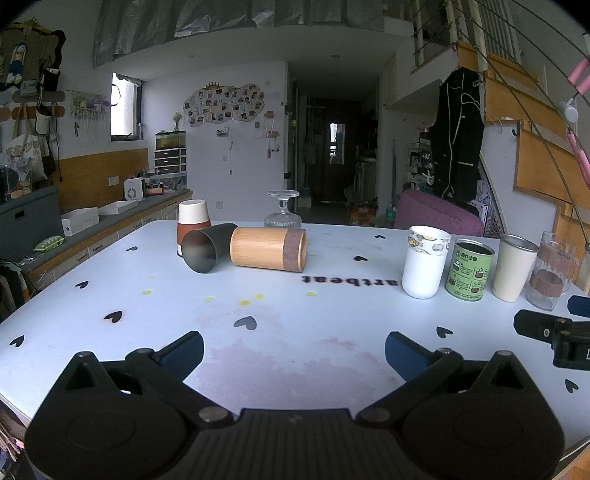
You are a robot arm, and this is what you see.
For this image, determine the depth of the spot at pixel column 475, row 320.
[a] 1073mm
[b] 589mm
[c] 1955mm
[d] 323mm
[d] 323mm
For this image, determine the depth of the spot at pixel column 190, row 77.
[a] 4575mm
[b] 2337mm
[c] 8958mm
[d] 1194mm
[b] 2337mm
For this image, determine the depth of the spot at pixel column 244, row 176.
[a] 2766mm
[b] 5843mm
[a] 2766mm
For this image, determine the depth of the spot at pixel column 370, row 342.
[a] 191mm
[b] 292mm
[b] 292mm
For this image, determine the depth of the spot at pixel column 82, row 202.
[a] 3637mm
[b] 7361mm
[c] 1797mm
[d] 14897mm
[c] 1797mm
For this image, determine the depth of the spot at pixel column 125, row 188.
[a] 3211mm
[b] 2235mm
[b] 2235mm
